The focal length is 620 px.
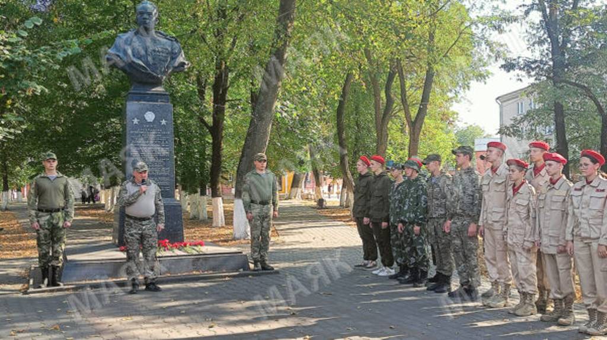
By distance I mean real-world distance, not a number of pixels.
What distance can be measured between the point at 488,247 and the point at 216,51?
12.5 meters

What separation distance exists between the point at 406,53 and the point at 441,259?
38.6 ft

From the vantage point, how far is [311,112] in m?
24.4

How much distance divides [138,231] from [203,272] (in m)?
1.80

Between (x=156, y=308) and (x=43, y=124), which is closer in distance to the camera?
(x=156, y=308)

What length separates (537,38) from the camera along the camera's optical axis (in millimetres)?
18016

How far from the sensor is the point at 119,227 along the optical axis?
10781 mm

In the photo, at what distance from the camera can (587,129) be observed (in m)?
19.4

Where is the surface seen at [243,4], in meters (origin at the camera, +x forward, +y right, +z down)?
(16.70, -1.63, -4.48)

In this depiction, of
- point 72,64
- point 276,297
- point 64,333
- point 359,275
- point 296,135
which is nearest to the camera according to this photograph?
point 64,333

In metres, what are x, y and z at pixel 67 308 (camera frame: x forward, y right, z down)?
(7.90, -3.02, 1.78)

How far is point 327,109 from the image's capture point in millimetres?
28156

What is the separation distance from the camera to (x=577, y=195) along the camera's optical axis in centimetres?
698

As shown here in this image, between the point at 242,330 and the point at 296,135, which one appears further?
the point at 296,135

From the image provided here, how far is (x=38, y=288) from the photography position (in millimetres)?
9008

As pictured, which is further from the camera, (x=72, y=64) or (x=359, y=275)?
(x=72, y=64)

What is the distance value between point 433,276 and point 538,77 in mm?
10281

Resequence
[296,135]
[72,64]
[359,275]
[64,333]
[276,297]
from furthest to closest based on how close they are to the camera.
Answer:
[296,135] → [72,64] → [359,275] → [276,297] → [64,333]

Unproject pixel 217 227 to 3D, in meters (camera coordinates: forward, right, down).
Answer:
(21.75, -3.01, 2.03)

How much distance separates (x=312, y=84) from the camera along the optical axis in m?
20.3

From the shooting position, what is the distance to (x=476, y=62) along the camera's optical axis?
23641 millimetres

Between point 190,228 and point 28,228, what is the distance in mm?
7208

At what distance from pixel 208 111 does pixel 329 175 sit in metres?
18.5
